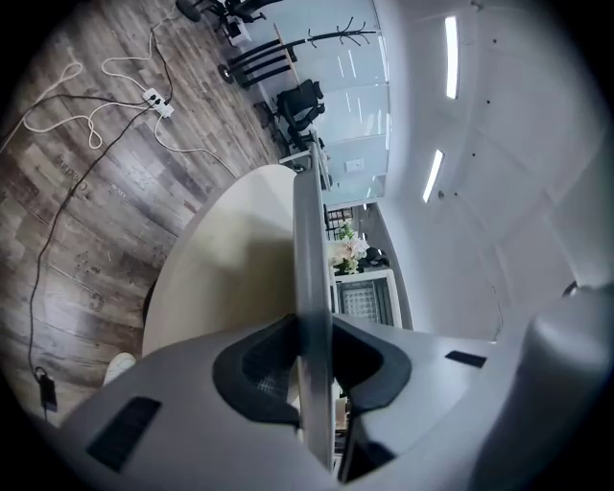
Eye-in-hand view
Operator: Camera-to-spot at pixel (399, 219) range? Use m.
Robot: roughly 3.77 m
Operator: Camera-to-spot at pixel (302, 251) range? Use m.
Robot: roughly 0.10 m
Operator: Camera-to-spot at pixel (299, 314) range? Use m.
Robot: roughly 0.09 m
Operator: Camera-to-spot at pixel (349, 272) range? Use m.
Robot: roughly 0.62 m
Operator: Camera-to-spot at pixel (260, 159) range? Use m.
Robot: roughly 1.66 m
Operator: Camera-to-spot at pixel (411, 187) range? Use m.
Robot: roughly 3.61 m
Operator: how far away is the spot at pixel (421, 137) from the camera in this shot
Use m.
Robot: roughly 2.44 m
